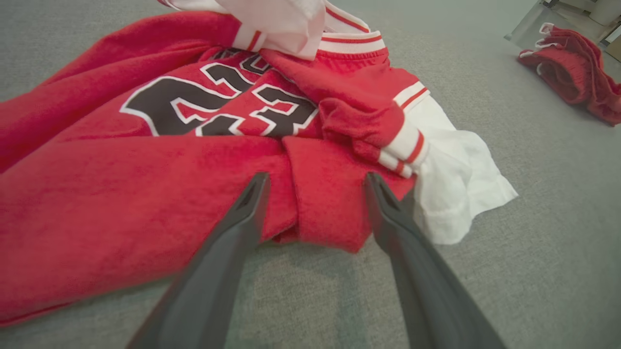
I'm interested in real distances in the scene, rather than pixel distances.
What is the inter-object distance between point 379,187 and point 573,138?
0.949ft

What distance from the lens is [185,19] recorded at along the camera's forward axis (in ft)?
0.472

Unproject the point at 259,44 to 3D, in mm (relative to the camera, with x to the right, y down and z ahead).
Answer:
(-33, -81, 154)

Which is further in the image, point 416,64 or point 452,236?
point 416,64

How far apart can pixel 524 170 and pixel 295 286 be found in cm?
20.3

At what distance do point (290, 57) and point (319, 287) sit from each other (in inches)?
5.42

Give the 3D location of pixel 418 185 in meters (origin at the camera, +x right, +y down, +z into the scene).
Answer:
(0.060, 0.009, 0.133)

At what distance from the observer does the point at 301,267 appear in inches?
4.39

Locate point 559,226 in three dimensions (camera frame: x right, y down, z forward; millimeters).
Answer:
(187, 43, 171)

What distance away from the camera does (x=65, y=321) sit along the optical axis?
0.266ft

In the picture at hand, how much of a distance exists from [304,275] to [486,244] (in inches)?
4.57

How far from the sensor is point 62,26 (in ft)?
0.495

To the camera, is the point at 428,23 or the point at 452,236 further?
the point at 428,23

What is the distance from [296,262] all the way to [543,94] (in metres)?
0.368

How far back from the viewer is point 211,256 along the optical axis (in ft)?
0.222

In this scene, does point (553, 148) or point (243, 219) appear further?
point (553, 148)

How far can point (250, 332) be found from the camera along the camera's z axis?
9.5cm

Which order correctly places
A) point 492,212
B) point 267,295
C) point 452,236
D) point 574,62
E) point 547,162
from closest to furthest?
1. point 267,295
2. point 452,236
3. point 492,212
4. point 547,162
5. point 574,62

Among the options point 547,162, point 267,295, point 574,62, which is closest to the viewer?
point 267,295

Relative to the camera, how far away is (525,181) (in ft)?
0.595

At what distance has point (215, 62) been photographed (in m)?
0.151

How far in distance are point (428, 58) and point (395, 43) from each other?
0.125 feet

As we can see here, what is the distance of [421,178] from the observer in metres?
0.130
